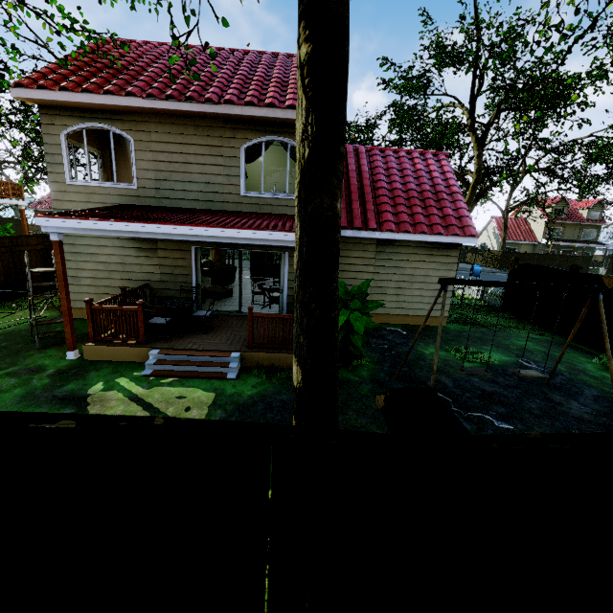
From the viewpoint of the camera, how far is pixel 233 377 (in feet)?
21.8

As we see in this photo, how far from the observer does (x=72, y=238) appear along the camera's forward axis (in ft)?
30.4

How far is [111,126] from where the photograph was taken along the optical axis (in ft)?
28.1

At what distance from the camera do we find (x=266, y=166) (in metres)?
11.7

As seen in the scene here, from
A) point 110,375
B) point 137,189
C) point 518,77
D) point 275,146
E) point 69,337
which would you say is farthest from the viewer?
point 518,77

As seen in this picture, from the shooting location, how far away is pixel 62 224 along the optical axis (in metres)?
6.15

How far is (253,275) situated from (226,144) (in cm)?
937

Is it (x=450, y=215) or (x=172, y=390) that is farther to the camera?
(x=450, y=215)

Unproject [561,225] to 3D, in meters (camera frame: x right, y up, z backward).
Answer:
(33.52, 10.63, -40.25)

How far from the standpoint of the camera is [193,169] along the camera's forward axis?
891cm

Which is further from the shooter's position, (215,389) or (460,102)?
(460,102)

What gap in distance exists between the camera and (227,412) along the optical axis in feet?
17.9

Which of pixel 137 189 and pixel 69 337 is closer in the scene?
pixel 69 337

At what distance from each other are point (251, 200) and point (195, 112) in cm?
261

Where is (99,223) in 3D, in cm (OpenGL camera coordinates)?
(-418, 167, -617)

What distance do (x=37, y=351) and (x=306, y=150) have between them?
333 inches

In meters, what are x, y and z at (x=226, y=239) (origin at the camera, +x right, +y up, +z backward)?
(-1.68, 1.40, -6.43)

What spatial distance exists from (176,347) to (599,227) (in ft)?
186

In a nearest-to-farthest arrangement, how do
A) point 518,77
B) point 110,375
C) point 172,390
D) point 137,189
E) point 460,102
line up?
1. point 172,390
2. point 110,375
3. point 137,189
4. point 518,77
5. point 460,102

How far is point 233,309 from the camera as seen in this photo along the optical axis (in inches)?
416

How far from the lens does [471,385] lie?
698 centimetres

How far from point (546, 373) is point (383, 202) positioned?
6969mm

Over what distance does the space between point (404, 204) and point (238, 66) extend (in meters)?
7.23
